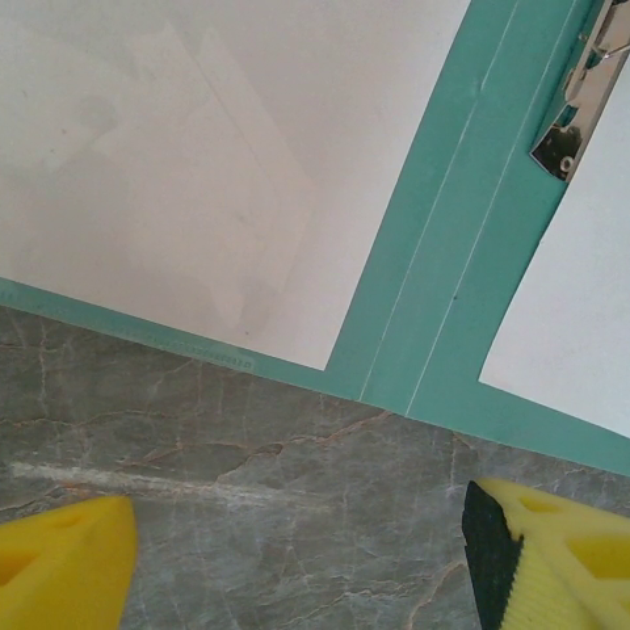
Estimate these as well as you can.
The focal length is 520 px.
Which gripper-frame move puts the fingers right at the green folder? 62 mm right / 26 mm up / 117 mm forward.
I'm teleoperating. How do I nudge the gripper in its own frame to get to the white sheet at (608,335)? 138 mm right / 35 mm down / 135 mm forward.
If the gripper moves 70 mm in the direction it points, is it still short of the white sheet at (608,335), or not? Yes.
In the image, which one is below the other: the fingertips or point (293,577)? Point (293,577).
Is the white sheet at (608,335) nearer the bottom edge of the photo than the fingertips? No.
